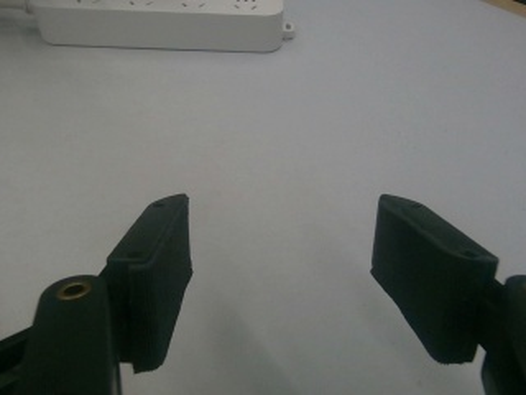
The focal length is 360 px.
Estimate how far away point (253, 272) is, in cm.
16.5
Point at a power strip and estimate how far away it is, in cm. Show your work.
Pixel: (207, 25)
Edge pixels: (40, 26), (293, 26)
Size in pixels = 293 - 40 = 253 px
Real size ≈ 20.9 cm
Depth = focal length · real size / size in pixels = 360 · 20.9 / 253 = 29.7 cm
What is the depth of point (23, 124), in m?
0.229
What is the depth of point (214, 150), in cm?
21.8
